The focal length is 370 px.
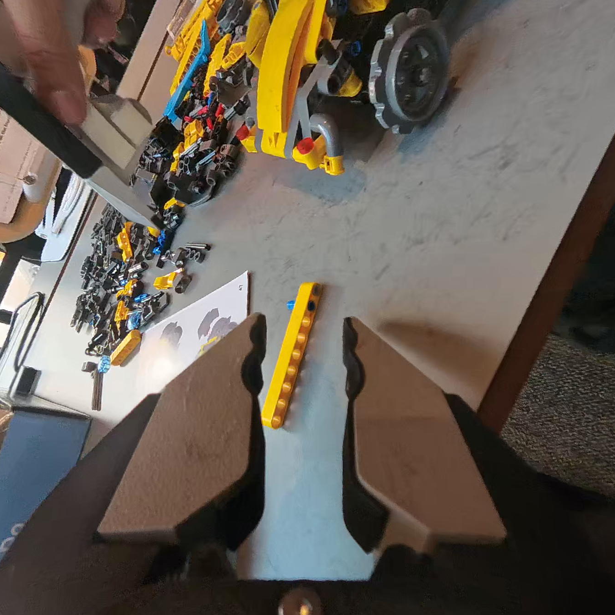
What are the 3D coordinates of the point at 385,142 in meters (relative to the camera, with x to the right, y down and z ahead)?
(0.038, -0.077, 0.191)

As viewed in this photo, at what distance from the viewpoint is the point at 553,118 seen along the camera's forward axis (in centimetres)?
13.9

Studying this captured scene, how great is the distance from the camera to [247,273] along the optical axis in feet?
0.743

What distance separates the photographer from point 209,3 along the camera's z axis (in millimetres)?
403

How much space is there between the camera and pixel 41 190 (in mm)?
469

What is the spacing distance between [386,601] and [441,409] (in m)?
0.049

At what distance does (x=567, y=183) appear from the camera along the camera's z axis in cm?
12.6

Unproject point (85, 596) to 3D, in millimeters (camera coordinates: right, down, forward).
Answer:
(-33, 43, 49)

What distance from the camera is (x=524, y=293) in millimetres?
121

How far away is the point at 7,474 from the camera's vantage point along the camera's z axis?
10.05 inches

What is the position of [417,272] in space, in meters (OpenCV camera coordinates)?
(0.044, -0.012, 0.150)

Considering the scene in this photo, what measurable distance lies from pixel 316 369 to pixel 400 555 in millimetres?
112

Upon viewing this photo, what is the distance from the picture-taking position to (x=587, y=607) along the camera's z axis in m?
0.048

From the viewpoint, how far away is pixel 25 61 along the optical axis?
0.688 ft

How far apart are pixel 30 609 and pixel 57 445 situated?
0.292 metres
